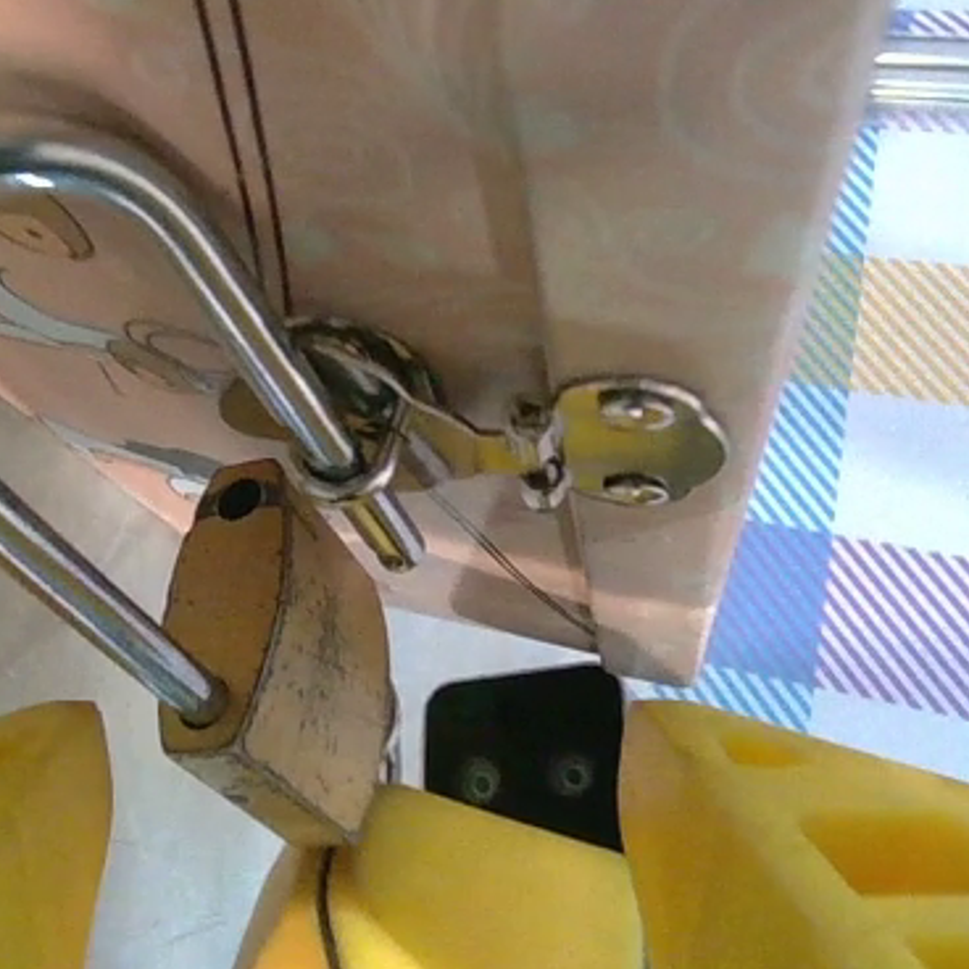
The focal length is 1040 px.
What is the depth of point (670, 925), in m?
0.08
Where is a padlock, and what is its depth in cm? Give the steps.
Position in the image: (272, 606)
Endpoints: (274, 830), (284, 474)
Size in the image = √((284 - 274)² + (830 - 474)²) = 356 px
Physical size ≈ 3.5 cm
Depth = focal length · physical size / size in the image = 1040 · 3.5 / 356 = 10.2 cm
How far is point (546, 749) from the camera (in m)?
0.20
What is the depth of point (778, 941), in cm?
6.1
